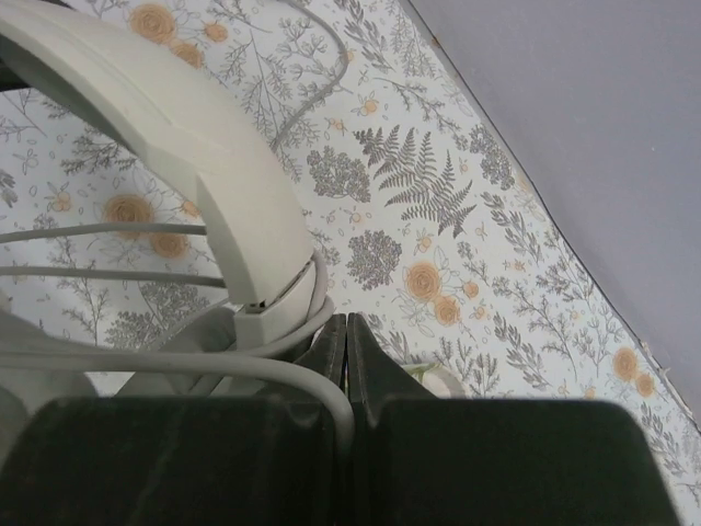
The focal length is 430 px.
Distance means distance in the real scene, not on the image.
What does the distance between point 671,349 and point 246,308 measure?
0.59m

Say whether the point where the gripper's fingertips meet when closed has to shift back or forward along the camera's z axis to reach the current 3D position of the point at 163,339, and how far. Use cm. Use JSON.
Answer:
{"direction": "forward", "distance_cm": 22.5}

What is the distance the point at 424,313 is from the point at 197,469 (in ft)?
1.41

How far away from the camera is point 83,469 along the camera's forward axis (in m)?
0.03

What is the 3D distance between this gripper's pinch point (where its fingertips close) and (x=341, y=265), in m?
0.28

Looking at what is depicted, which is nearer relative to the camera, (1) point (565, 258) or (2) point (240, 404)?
(2) point (240, 404)

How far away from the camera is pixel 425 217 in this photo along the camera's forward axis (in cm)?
46.2

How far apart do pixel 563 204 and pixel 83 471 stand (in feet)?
1.84

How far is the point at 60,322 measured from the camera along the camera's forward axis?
0.35m

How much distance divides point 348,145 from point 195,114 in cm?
34.8

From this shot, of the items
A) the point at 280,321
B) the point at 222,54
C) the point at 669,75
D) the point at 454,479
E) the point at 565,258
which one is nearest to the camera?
the point at 454,479

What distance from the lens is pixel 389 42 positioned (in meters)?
0.47

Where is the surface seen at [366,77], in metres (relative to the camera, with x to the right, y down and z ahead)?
(0.016, -0.203, 0.457)

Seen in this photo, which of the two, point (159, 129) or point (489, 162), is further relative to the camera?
point (489, 162)

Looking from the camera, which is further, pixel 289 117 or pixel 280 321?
pixel 289 117

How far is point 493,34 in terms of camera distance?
0.45m

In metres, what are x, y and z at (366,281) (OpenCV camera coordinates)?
(0.016, 0.013, 0.435)

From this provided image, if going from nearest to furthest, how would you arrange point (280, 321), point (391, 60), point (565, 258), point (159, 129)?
point (159, 129)
point (280, 321)
point (391, 60)
point (565, 258)

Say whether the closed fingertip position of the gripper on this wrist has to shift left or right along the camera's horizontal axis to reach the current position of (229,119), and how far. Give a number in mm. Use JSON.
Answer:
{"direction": "left", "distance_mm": 32}

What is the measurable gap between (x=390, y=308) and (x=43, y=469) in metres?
0.41

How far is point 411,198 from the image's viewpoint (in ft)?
1.50

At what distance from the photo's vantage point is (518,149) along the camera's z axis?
20.02 inches

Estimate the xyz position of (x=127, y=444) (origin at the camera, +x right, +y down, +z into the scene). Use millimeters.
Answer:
(-16, 13, 31)

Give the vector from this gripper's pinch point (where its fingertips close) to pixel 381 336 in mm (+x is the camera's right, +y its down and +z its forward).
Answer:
(32, 50, 285)

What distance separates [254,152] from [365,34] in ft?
1.33

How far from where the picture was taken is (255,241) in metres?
0.11

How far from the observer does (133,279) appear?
1.204 feet
